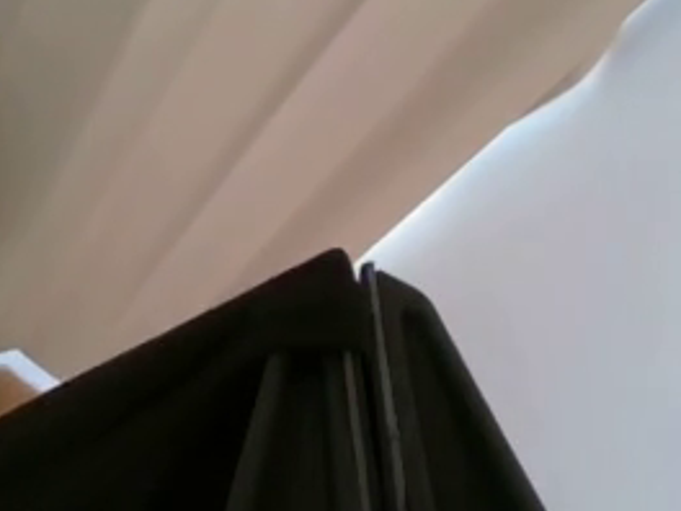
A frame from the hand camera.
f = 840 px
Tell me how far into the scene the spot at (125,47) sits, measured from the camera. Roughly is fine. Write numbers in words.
seventy-seven centimetres
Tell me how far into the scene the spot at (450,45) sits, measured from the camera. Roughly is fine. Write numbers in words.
seventy-six centimetres
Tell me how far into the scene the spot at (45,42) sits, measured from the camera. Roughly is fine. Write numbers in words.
seventy-seven centimetres
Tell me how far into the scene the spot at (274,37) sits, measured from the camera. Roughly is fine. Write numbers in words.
seventy-six centimetres
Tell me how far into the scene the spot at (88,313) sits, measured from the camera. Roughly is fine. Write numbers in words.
one hundred thirteen centimetres
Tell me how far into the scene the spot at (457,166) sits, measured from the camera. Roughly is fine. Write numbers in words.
eighty-eight centimetres
